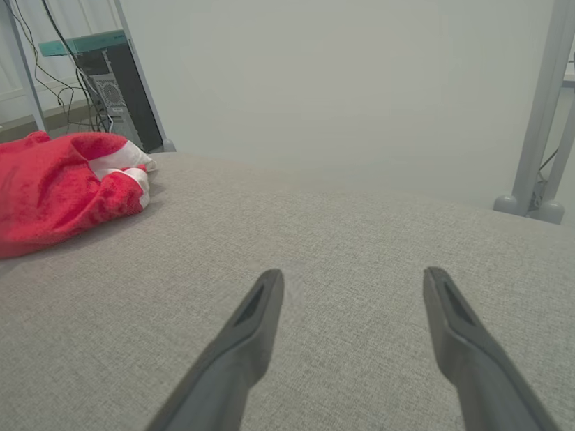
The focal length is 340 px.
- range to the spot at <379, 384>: 17.5 cm
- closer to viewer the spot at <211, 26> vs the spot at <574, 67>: The spot at <574, 67>
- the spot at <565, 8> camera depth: 38.7 cm
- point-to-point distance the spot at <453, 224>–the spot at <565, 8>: 35.8 cm
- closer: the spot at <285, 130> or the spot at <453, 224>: The spot at <453, 224>
